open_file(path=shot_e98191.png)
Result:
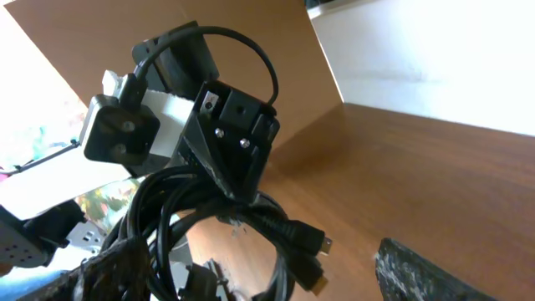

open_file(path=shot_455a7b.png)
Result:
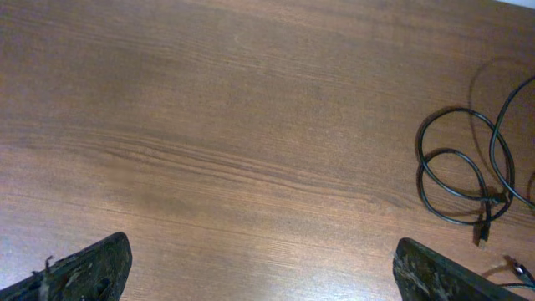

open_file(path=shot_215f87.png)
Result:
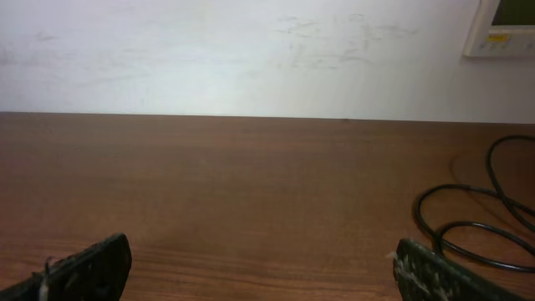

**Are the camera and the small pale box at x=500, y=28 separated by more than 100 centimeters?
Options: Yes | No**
No

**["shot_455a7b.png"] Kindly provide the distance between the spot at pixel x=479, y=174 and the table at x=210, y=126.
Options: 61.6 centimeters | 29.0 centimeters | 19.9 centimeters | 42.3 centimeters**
42.3 centimeters

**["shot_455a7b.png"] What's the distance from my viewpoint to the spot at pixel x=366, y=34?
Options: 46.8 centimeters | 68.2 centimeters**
46.8 centimeters

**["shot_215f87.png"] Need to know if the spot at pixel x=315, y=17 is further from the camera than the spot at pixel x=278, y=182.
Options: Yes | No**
Yes

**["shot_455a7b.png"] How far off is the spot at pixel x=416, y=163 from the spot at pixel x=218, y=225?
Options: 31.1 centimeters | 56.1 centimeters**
31.1 centimeters

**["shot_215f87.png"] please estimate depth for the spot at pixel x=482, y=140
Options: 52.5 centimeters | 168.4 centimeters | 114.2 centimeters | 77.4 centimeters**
52.5 centimeters

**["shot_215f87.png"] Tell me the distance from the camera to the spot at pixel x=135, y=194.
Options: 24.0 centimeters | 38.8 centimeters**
38.8 centimeters

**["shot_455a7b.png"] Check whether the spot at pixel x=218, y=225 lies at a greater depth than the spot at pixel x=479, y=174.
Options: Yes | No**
No

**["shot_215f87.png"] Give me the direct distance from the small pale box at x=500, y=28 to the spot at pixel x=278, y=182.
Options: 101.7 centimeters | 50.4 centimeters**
50.4 centimeters

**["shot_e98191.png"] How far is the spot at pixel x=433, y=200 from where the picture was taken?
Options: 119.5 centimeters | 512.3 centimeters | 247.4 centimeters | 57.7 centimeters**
57.7 centimeters

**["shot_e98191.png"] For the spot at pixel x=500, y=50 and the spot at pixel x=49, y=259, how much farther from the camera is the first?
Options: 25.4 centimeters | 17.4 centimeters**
17.4 centimeters

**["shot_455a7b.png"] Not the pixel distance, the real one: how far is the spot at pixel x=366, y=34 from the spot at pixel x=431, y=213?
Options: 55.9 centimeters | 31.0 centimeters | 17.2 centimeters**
31.0 centimeters

